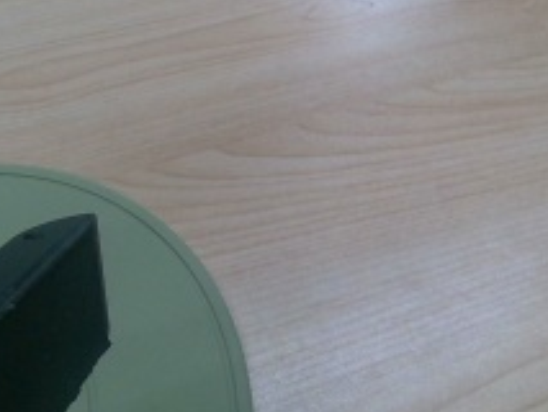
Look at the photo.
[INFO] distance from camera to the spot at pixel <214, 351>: 15 centimeters
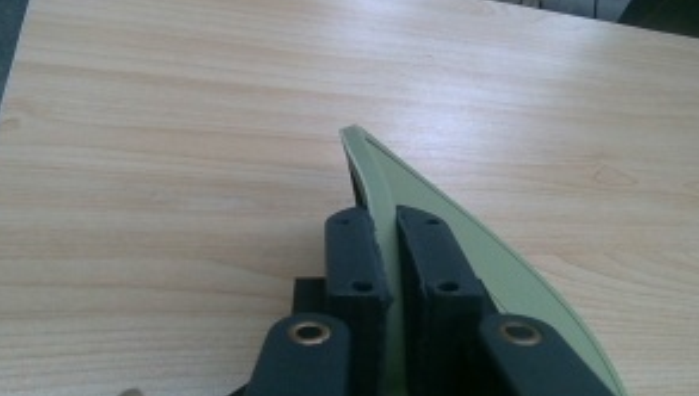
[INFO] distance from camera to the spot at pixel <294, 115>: 25 centimeters
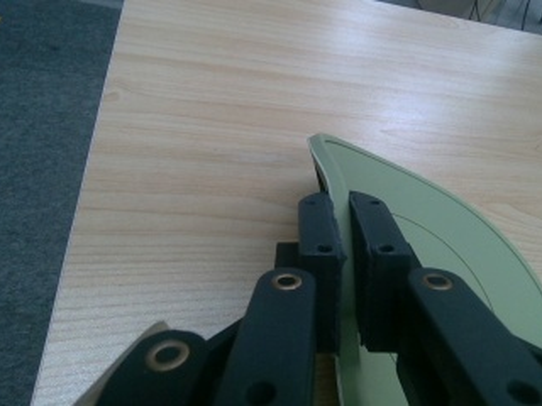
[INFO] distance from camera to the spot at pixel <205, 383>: 6 centimeters
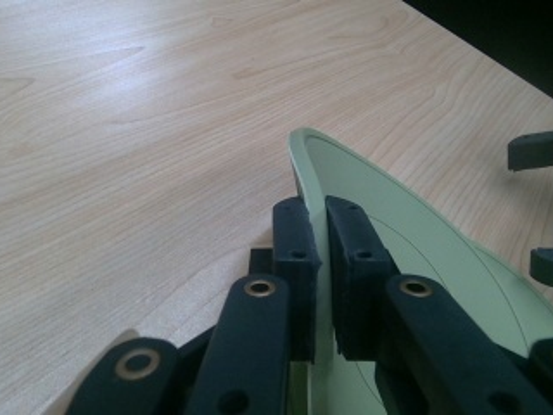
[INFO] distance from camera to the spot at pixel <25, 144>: 18 centimeters
